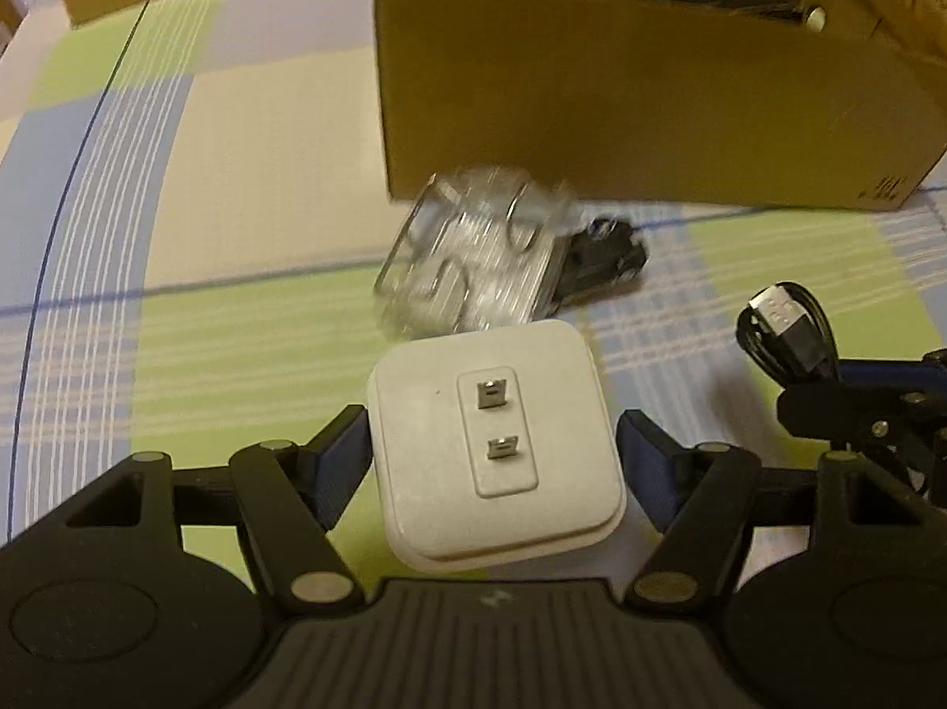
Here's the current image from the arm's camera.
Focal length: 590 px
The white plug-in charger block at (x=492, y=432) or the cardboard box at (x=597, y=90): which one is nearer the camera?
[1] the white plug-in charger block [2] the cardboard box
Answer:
1
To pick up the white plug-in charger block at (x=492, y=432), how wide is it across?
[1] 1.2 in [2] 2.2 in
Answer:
2
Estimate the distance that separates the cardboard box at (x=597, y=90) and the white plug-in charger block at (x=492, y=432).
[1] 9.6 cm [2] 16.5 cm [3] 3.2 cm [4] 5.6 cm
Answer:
2
